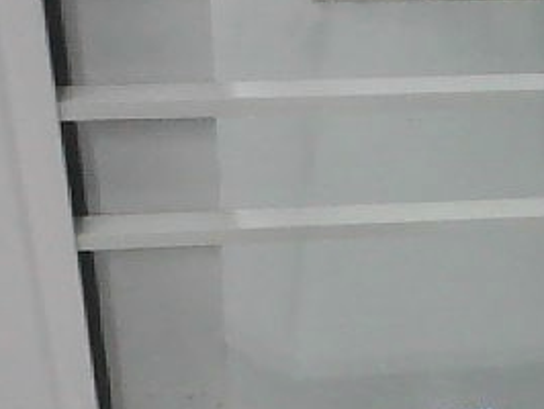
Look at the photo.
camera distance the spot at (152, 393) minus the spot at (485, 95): 8 cm
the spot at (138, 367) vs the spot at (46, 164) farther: The spot at (138, 367)
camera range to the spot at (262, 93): 41 cm
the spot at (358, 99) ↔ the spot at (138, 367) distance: 17 cm
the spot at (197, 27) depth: 39 cm
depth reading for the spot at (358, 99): 41 cm
